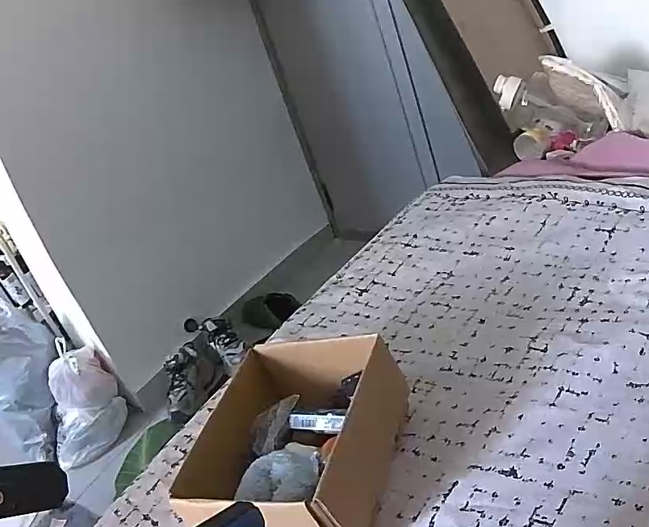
Tell me how far into the scene the box at column 357, row 478 sits, measured from the camera. (Unit: m)
Estimated at 0.47 m.
What is the true 3D distance from the box at column 357, row 478 to the spot at pixel column 10, row 294? (Unit: m)
1.61 m or so.
Tell me the distance between the camera and the spot at pixel column 475, row 243. (Unit: m)
I'd estimate 0.82 m.
How far away from the viewer does the grey plush at column 280, row 476 sit? (Unit: m)
0.49 m or so.
